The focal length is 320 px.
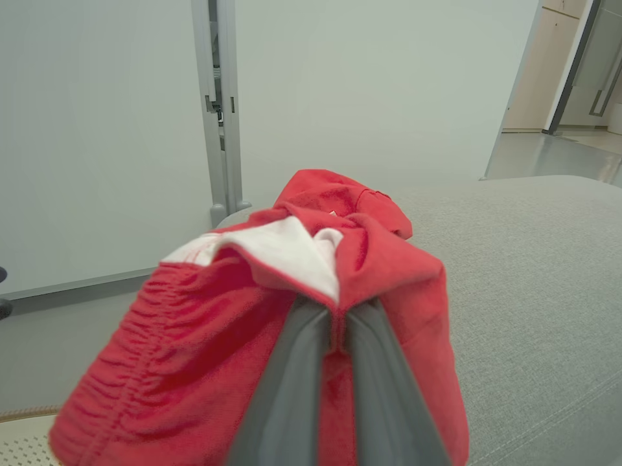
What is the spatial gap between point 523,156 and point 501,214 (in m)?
2.596

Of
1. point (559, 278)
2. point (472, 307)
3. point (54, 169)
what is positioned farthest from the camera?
point (54, 169)

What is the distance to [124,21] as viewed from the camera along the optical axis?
598 mm

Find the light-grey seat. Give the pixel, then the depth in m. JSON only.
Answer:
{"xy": [558, 258], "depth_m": 0.445}

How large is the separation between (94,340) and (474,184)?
0.930 metres

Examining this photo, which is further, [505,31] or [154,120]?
[505,31]

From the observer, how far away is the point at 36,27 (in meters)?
0.552

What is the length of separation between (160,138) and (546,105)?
4.169 meters

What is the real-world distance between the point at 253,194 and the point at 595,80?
454.8 cm

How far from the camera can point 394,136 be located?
3.125ft

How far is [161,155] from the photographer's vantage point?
2.398 ft

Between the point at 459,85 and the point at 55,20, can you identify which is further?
the point at 459,85

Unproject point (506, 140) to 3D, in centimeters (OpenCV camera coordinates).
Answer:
(197.1, -92.8, 308.5)

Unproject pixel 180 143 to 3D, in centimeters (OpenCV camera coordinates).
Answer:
(-29.9, -20.5, 73.7)

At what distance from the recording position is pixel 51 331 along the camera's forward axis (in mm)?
734

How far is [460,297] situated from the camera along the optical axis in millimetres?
362

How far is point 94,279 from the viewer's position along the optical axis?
80.4cm

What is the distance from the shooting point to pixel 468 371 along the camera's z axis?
0.934 ft
